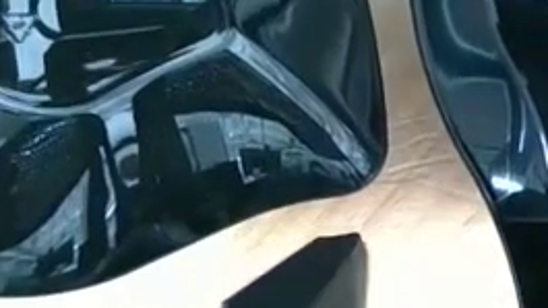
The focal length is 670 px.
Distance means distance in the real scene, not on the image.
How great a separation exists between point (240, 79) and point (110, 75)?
20 millimetres

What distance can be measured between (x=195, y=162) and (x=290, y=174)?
0.016 m

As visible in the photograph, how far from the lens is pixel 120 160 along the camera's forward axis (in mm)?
117

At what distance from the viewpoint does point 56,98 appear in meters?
0.117

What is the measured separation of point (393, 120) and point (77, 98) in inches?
2.18

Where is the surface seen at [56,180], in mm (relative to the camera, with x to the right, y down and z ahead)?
(-34, 4, 120)

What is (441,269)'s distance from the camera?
13.9cm

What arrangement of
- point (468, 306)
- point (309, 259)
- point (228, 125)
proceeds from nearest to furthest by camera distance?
point (309, 259), point (228, 125), point (468, 306)

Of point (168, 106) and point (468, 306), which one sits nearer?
point (168, 106)

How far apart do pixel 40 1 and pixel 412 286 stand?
87mm

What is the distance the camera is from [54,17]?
0.370 feet

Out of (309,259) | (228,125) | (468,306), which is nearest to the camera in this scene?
(309,259)

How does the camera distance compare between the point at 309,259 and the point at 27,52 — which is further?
the point at 27,52

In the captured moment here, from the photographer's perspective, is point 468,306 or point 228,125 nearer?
point 228,125

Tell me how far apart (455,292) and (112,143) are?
75 mm

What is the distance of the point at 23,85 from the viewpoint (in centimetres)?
11.7

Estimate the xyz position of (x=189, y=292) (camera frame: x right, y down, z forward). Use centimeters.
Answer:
(-1.6, 2.8, 14.4)

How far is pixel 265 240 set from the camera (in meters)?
0.139

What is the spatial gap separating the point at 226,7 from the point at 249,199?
0.104 ft

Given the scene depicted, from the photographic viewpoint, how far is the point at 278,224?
13.8 cm

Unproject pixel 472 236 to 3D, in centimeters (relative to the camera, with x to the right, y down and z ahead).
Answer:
(4.1, 1.8, 13.7)

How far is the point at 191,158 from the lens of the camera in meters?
0.116

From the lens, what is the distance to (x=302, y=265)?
0.090m
